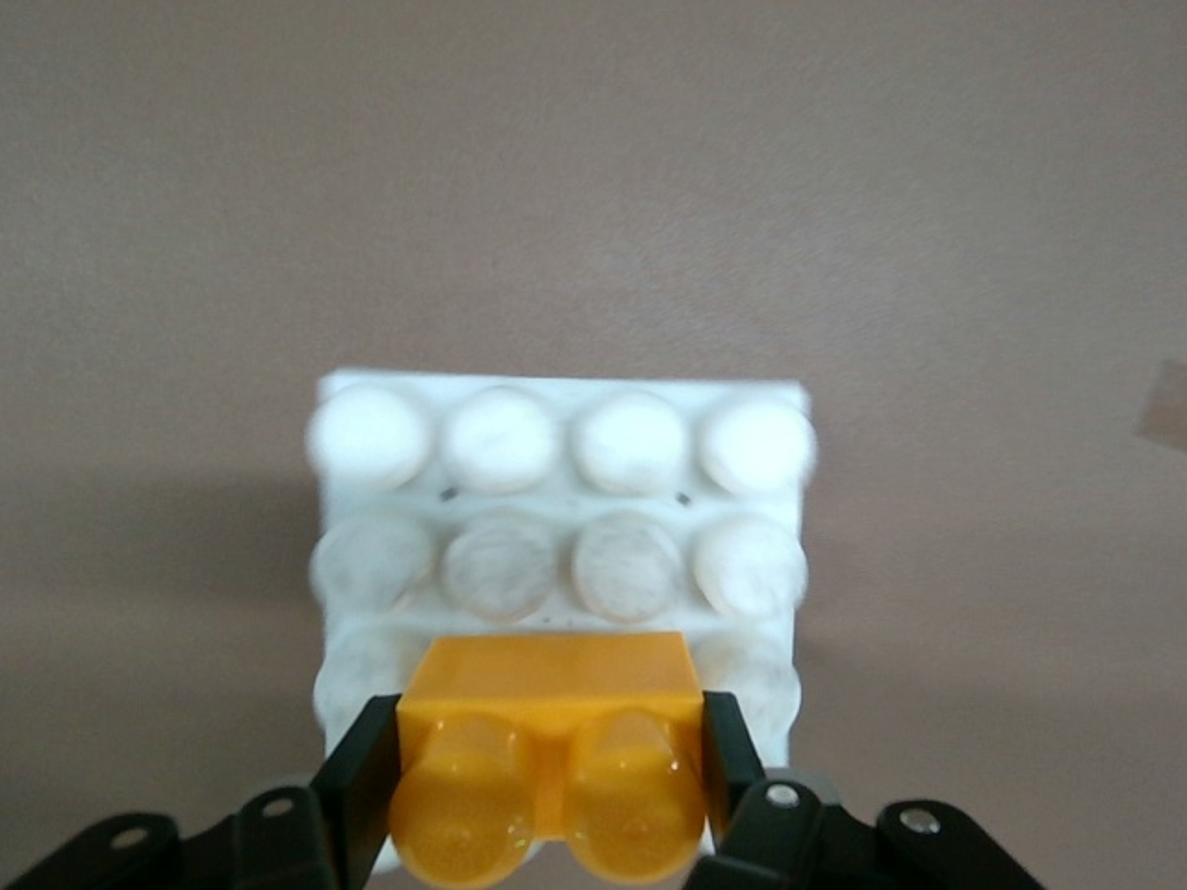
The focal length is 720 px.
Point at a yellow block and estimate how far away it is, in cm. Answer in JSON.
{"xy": [533, 737], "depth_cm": 14.1}
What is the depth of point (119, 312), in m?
0.19
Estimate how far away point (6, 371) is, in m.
0.19
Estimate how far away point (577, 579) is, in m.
0.17
